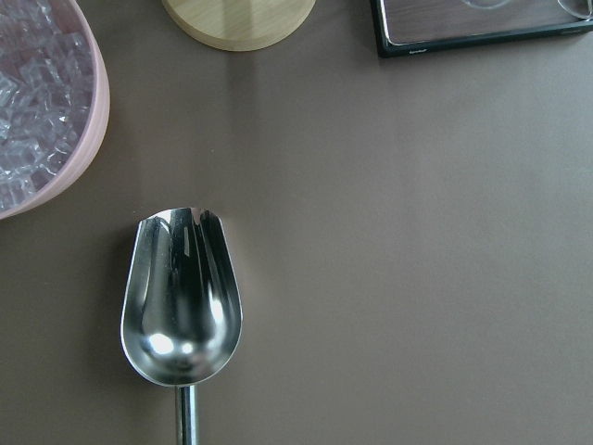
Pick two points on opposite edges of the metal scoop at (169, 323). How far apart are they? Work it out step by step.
Actual span ≈ 9.8 cm
Opposite edges: (122, 317), (240, 334)
Span in pixels = √((240 - 122)² + (334 - 317)²) = 119 px
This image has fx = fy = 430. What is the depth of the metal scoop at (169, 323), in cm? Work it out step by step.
Depth = focal length · actual span / span in pixels = 430 · 9.8 / 119 = 35.4 cm
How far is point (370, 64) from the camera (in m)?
0.400
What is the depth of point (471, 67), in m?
0.402
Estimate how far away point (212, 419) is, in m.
0.384
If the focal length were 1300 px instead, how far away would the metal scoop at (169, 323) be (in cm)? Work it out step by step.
Depth = focal length · actual span / span in pixels = 1300 · 9.8 / 119 = 107.1 cm
